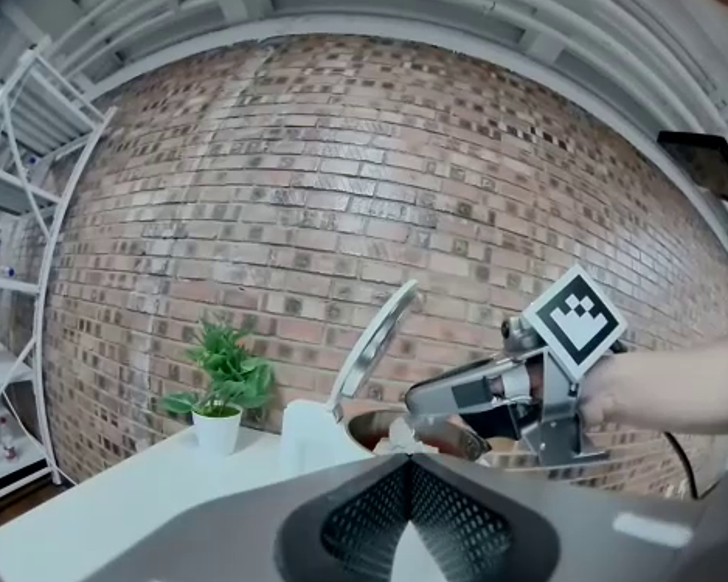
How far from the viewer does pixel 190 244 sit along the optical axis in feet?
2.20

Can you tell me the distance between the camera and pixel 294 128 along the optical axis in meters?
0.73

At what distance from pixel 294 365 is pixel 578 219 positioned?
105.0 cm

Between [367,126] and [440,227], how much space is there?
1.387 ft

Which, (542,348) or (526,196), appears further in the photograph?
(526,196)

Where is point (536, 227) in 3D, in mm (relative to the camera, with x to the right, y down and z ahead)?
(539, -225, 631)

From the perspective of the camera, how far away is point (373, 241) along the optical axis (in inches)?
25.06

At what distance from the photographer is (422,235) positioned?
0.64m

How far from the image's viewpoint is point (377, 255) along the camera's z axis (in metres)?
0.63

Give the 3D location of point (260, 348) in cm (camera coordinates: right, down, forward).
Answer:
(-28.1, 14.6, 59.9)

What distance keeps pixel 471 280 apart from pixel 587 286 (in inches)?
19.42

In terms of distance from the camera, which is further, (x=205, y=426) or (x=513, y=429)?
(x=205, y=426)

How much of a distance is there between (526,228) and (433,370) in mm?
530

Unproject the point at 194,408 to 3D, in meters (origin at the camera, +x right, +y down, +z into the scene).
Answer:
(-0.355, 0.224, 0.396)

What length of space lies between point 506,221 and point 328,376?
27.16 inches

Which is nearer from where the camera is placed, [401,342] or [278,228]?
[401,342]

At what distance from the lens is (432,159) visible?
0.68 meters

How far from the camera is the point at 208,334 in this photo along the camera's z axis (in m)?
0.47

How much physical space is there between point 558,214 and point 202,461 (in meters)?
1.20

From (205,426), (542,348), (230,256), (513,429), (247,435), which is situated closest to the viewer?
(542,348)

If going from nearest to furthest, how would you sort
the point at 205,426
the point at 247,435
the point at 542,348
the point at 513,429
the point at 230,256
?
the point at 542,348 → the point at 513,429 → the point at 205,426 → the point at 247,435 → the point at 230,256

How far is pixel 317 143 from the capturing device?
0.71 meters

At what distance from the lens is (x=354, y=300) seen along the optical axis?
1.999ft
